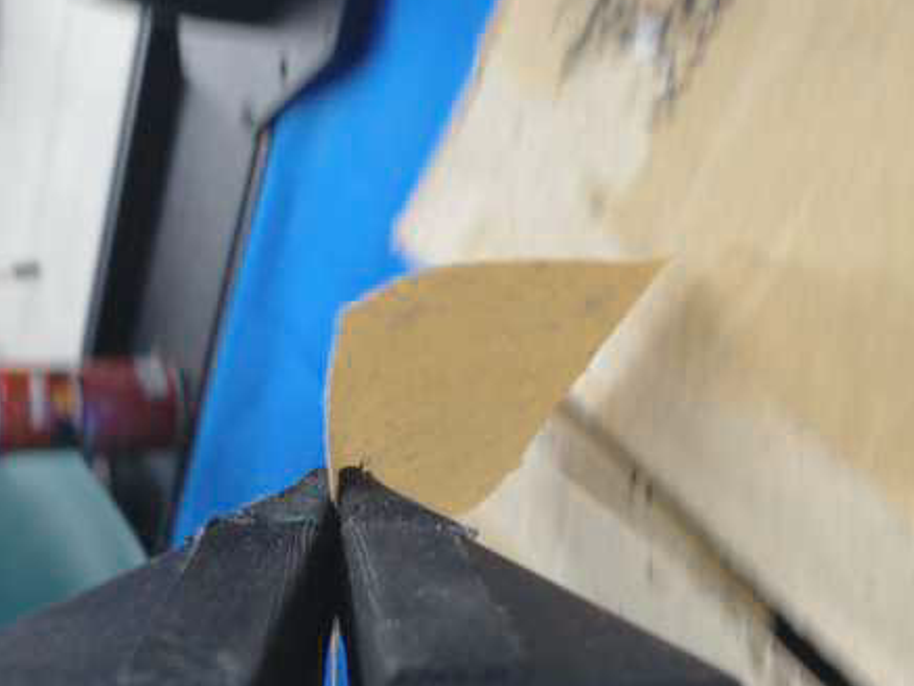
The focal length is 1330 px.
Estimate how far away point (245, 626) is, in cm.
8.9
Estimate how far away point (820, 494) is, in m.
0.17
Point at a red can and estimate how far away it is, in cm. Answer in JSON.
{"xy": [116, 404], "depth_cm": 67.4}
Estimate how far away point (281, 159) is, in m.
0.53
